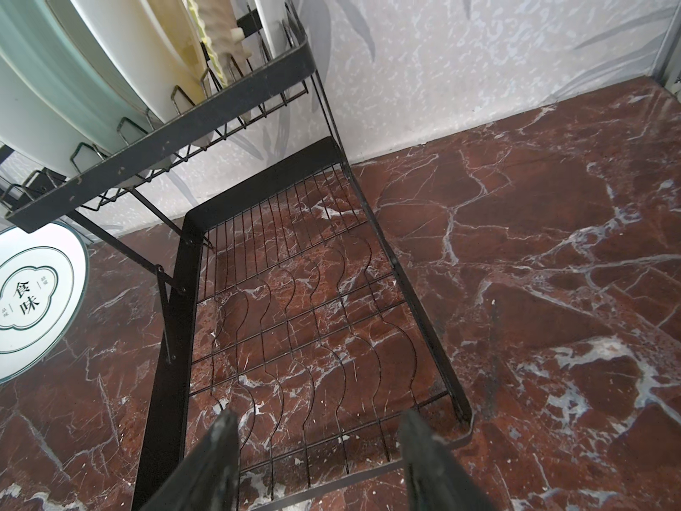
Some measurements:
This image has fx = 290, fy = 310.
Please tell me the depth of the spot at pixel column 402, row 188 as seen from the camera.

44.2 centimeters.

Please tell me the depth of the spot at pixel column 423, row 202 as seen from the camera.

41.4 centimeters.

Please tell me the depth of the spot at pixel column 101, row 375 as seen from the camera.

42.5 centimeters.

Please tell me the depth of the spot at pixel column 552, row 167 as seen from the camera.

38.0 centimeters.

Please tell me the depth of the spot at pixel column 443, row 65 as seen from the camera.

43.9 centimeters.

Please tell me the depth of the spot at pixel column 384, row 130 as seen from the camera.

50.8 centimeters.

